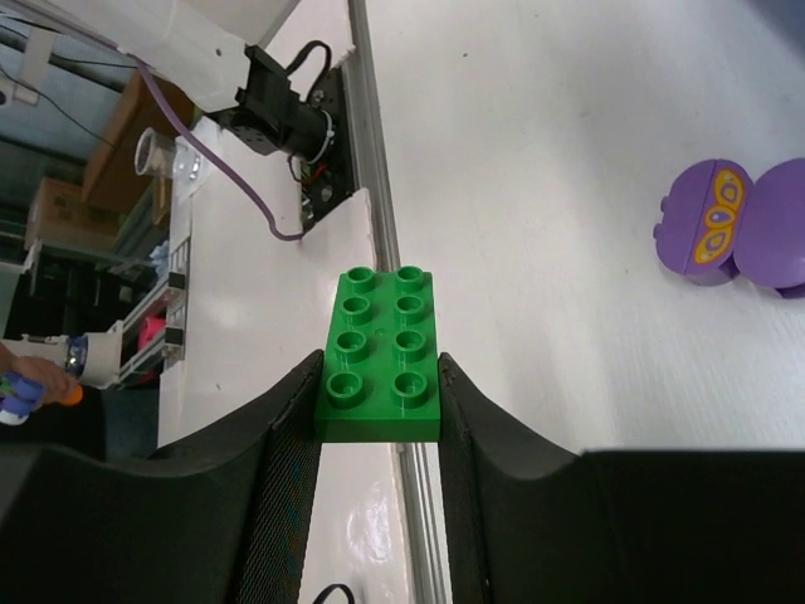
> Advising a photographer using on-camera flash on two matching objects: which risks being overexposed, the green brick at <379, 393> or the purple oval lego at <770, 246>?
the green brick
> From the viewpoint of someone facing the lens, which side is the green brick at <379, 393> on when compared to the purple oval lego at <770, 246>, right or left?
right
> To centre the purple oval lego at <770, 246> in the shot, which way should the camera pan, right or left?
right
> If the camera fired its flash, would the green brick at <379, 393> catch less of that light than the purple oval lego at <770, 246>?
no
